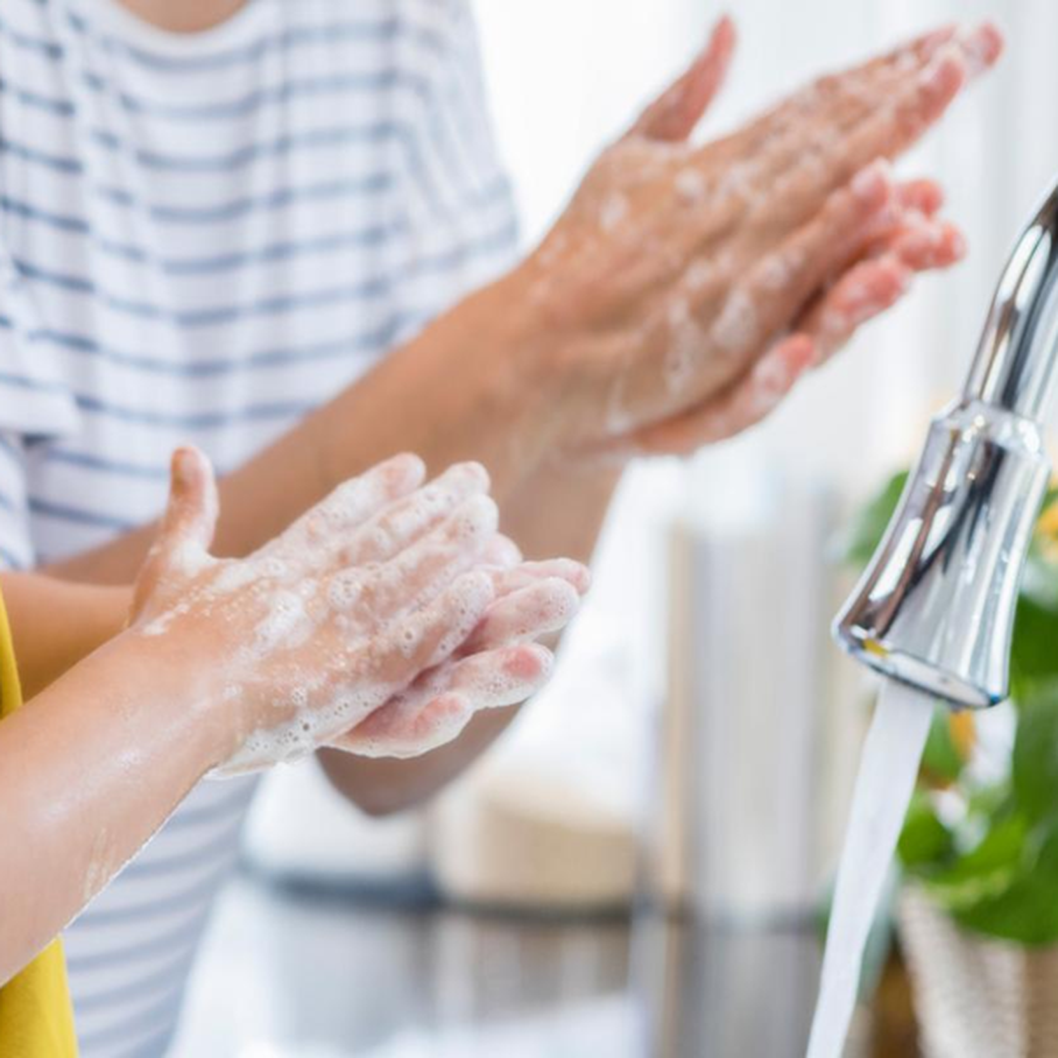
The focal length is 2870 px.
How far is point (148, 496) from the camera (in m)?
1.176
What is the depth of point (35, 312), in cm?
112.6
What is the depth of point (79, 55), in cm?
113.9
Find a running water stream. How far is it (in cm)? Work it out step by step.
Location: (867, 853)
Endpoints: (822, 1057), (906, 689)
Span in the image = √((906 − 822)² + (1057 − 689)²) = 377 px
True span ≈ 12.0 cm
Depth = focal length × true span / span in the image = 2870 × 12.0 / 377 = 91.4 cm
